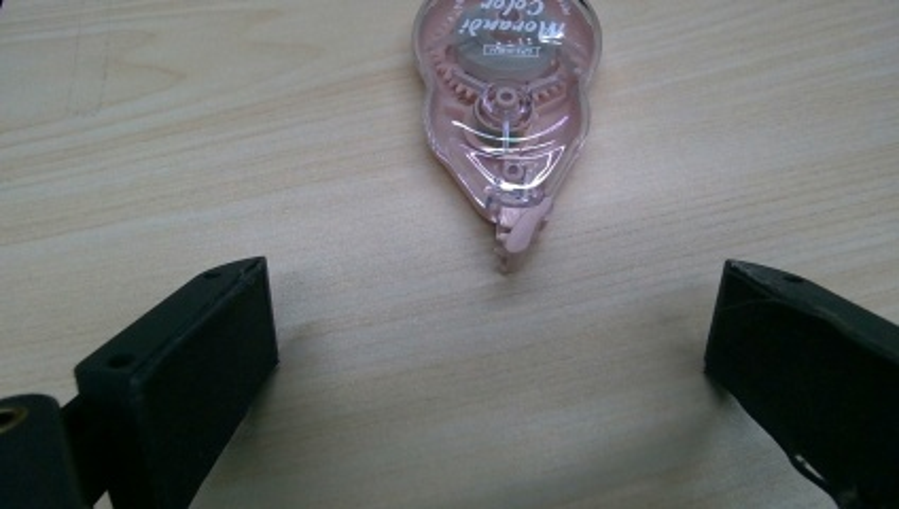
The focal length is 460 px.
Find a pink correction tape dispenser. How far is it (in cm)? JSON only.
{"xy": [507, 51], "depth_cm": 11.8}
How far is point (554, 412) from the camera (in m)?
0.094
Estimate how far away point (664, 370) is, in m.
0.097
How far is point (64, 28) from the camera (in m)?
0.146
